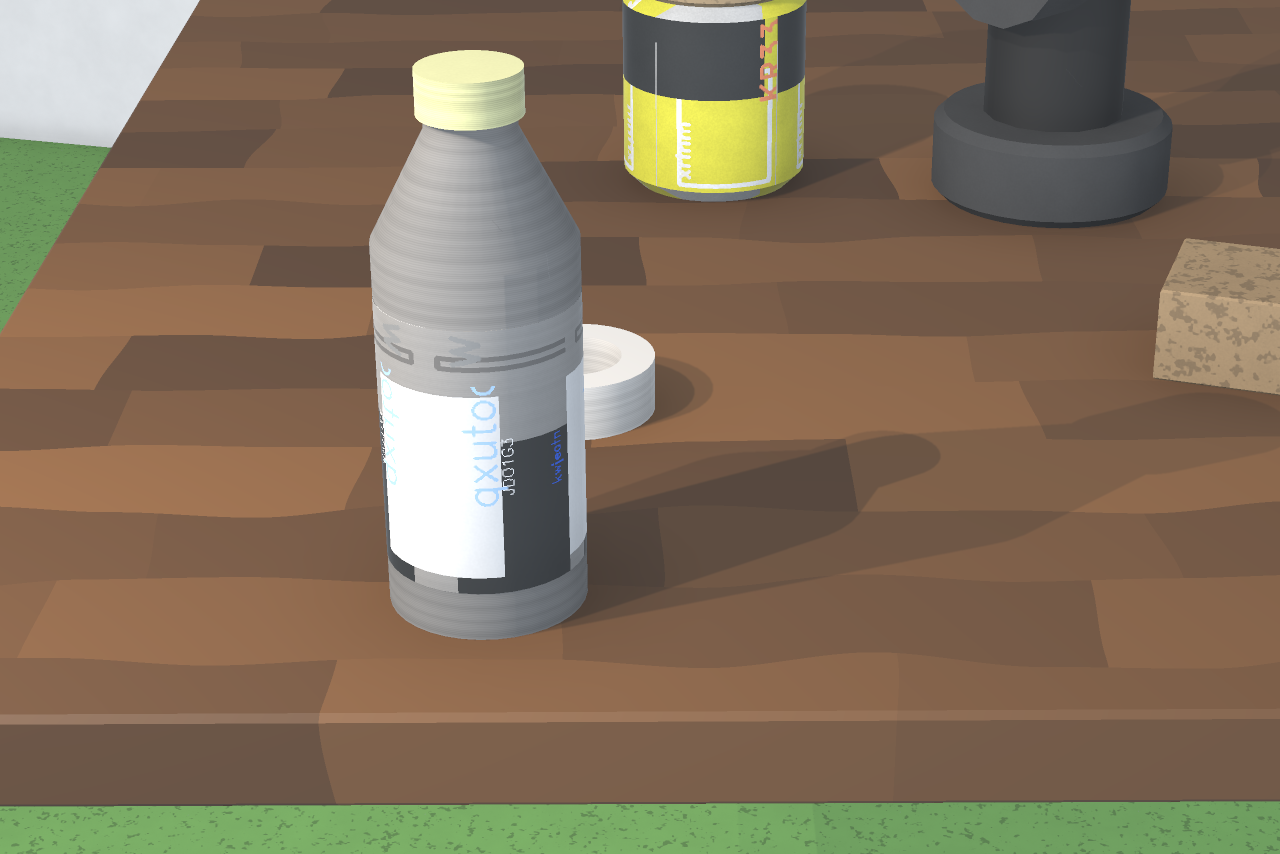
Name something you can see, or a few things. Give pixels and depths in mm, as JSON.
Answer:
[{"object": "bottle", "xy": [479, 365], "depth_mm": 674}]

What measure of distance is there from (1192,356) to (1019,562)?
0.490ft

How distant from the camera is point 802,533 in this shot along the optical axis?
76.8 cm

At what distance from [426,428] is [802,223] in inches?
14.04

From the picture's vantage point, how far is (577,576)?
722 mm

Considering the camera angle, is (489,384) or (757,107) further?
(757,107)

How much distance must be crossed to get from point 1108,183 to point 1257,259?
0.124 metres

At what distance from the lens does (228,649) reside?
27.86 inches

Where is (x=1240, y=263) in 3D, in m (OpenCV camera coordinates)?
(0.212, -0.058, 0.876)

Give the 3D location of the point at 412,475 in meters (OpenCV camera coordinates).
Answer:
(-0.064, 0.014, 0.696)

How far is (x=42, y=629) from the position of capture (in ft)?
2.358

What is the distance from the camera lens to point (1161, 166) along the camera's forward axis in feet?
3.314

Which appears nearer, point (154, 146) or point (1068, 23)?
point (1068, 23)

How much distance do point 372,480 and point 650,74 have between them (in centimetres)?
28.1

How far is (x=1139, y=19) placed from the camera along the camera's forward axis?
4.159 feet

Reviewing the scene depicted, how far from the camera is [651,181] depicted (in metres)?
1.035

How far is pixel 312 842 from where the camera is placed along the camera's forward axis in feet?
6.741

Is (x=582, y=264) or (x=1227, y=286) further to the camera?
(x=582, y=264)
